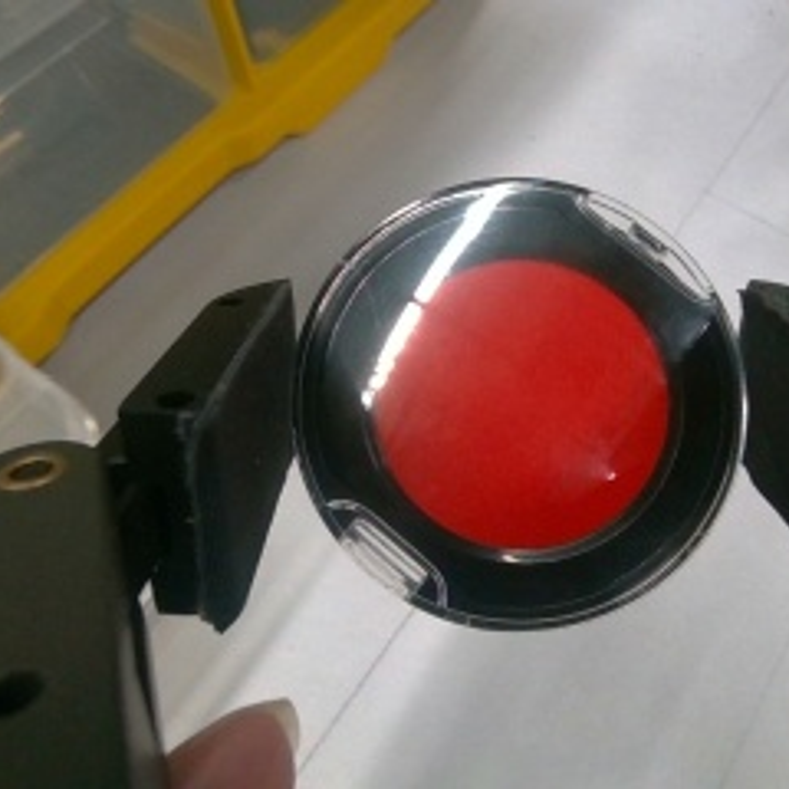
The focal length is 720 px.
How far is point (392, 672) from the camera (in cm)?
19.5
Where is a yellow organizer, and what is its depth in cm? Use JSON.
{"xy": [11, 129], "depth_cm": 25.6}
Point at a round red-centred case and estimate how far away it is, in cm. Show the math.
Location: (521, 399)
Endpoints: (297, 404), (741, 404)
Span in the image = 741 - 297 = 444 px
Real span ~ 5.6 cm
Distance from the camera = focal length * real span / span in the image = 720 * 5.6 / 444 = 9.1 cm
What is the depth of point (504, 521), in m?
0.09
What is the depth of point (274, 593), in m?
0.20
